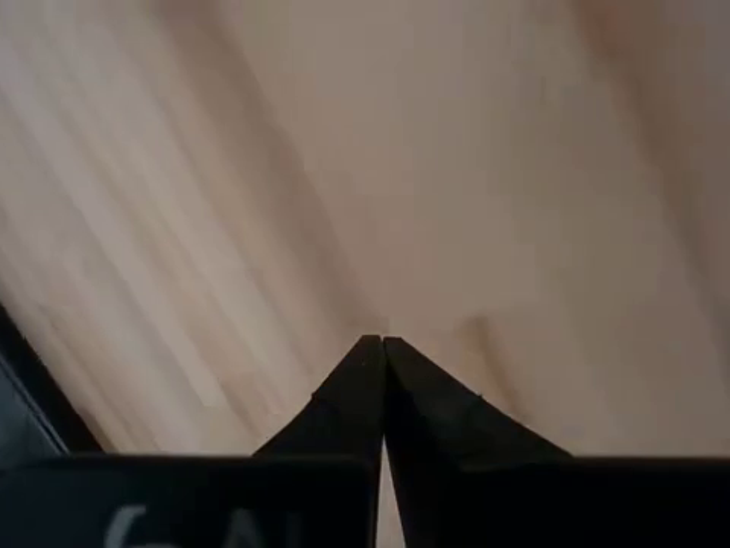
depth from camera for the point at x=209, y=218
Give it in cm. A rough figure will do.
22 cm
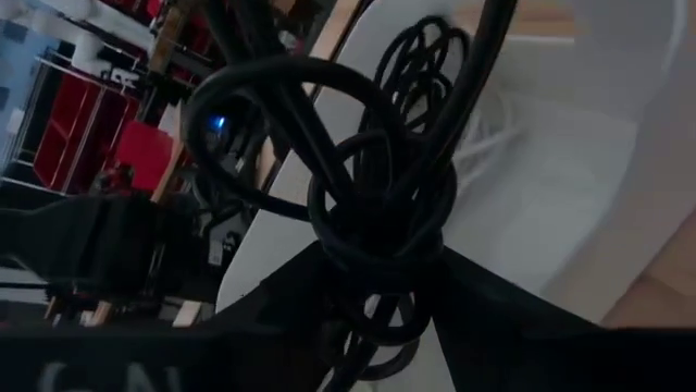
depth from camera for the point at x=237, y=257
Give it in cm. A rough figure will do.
21 cm
